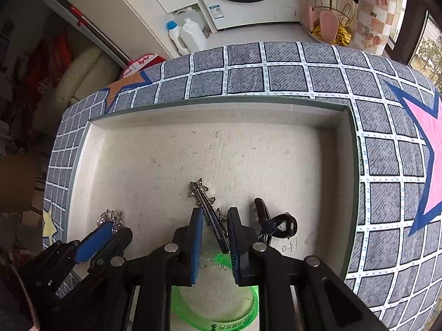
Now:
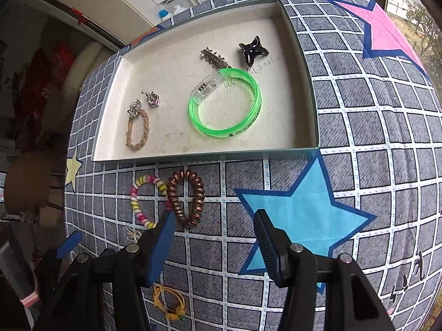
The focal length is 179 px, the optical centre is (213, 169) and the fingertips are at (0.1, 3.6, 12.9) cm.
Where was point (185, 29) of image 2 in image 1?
[176, 113]
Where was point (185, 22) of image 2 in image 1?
[175, 104]
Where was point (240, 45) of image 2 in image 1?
[256, 204]
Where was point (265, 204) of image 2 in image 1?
out of view
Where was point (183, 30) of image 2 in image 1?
[172, 113]
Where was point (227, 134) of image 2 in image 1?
[209, 325]
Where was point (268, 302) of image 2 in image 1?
out of view
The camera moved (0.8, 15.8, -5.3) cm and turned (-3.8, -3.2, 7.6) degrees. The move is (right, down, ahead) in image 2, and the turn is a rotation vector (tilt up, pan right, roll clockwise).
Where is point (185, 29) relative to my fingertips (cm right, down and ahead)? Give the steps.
Match in image 1: (176, 113)
Lens distortion: too large to triangulate
Depth by eye ~ 21.0 cm
Right of the camera ~ -4.3 cm
Down from the camera ~ -21.5 cm
From the fingertips = (right, down, depth) - fingertips = (-4.3, -21.5, 21.0) - (0.1, 3.6, 12.9) = (-4.4, -25.1, 8.1) cm
Would the fingertips close on that exact spot? no
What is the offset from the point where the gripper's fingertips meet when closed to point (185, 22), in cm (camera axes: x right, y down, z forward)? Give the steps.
Match in image 1: (175, 104)
Lens distortion: too large to triangulate
Depth by eye ~ 19.5 cm
Right of the camera ~ -4.2 cm
Down from the camera ~ -21.8 cm
From the fingertips = (right, down, depth) - fingertips = (-4.2, -21.8, 19.5) - (0.1, 3.6, 12.9) = (-4.3, -25.4, 6.6) cm
Would the fingertips close on that exact spot? no
